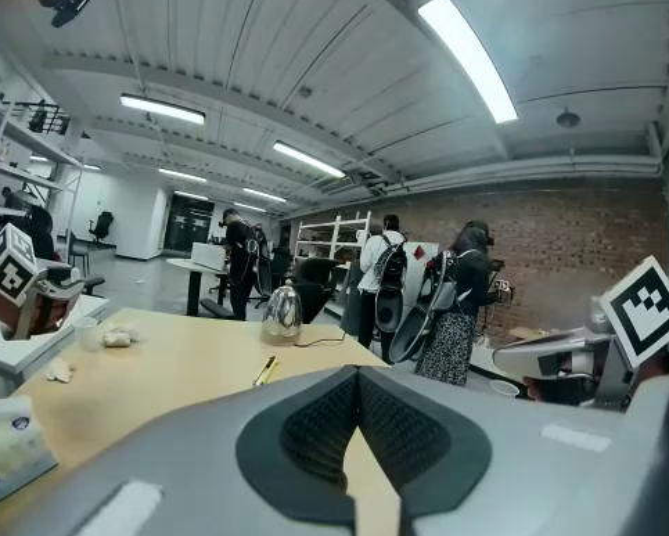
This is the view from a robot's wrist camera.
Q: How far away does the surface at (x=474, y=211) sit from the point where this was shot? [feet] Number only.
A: 8.2
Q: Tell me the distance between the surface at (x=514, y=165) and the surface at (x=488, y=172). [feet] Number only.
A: 1.2
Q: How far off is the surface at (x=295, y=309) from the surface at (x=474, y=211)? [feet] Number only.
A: 9.4
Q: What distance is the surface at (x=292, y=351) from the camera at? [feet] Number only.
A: 2.3
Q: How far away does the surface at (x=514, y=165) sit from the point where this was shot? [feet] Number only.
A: 5.5
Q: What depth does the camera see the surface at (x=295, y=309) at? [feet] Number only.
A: 2.5
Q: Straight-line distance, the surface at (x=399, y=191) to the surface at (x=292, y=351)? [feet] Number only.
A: 11.1
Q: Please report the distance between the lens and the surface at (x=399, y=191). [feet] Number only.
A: 11.1
